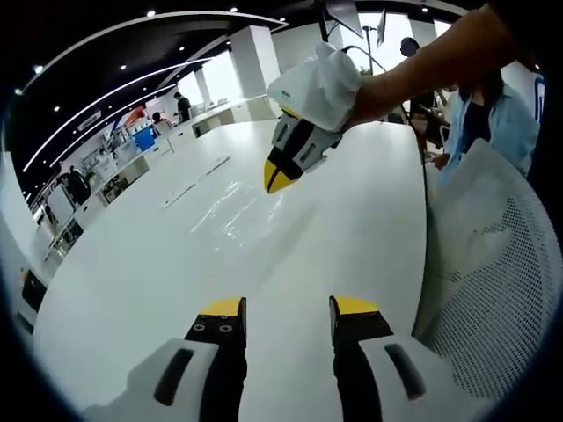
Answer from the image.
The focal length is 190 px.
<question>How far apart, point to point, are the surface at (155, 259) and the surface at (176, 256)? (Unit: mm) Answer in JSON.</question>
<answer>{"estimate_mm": 62}</answer>
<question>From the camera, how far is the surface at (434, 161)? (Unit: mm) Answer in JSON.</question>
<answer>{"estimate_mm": 732}</answer>
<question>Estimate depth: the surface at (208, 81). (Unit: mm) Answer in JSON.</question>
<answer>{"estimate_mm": 4579}</answer>
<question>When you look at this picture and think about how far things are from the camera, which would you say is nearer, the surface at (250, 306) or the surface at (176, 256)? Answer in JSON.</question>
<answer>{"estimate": "surface at (250, 306)"}</answer>
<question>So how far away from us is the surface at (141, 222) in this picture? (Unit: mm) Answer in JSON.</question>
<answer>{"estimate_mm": 429}</answer>
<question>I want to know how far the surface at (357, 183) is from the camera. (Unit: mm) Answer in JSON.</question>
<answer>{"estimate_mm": 364}</answer>
